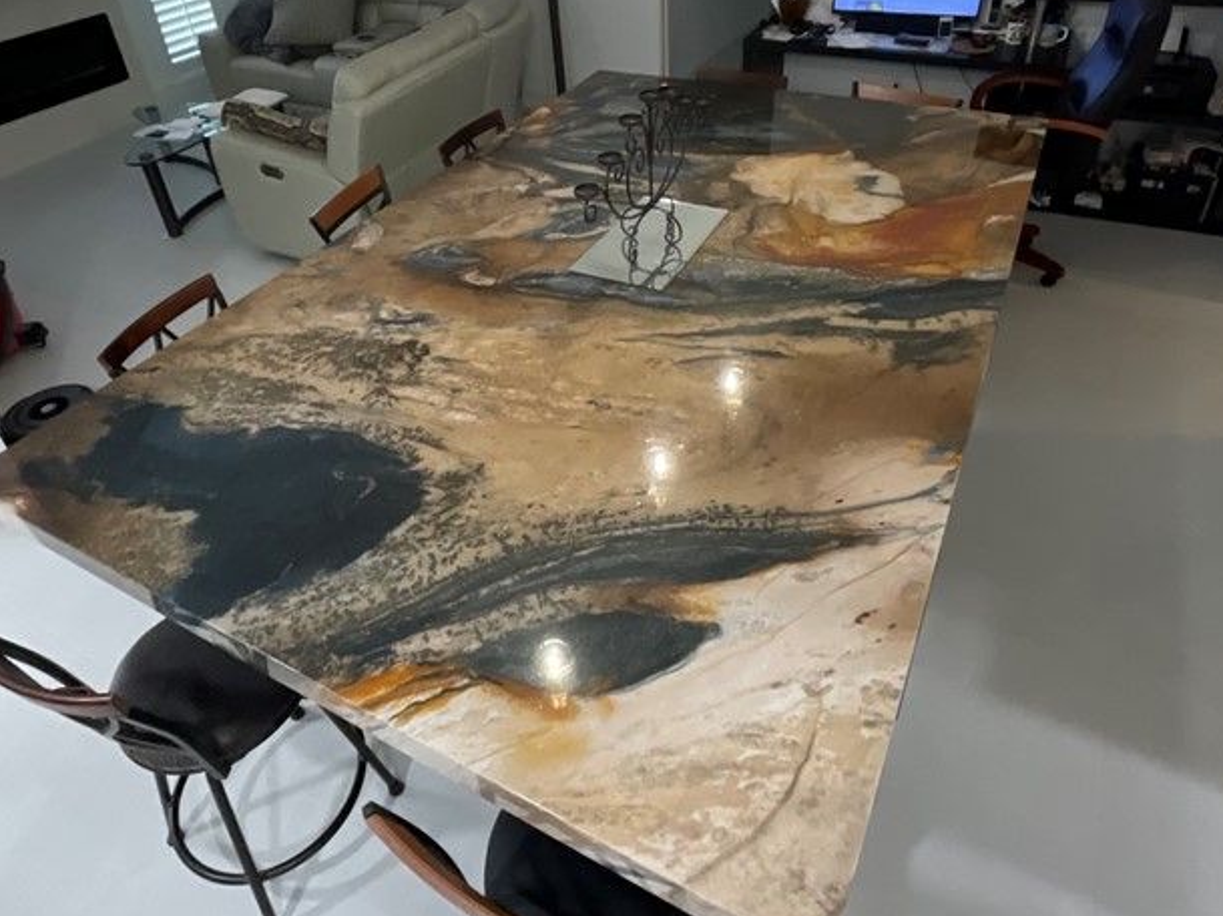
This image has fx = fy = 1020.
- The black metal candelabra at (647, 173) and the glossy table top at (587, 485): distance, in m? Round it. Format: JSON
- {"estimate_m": 1.2}
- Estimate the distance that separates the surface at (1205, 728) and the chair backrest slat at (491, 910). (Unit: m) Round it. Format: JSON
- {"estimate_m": 1.7}
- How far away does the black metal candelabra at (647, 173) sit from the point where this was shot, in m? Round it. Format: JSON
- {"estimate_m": 2.5}
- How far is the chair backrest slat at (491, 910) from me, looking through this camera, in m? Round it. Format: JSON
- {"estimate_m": 1.2}
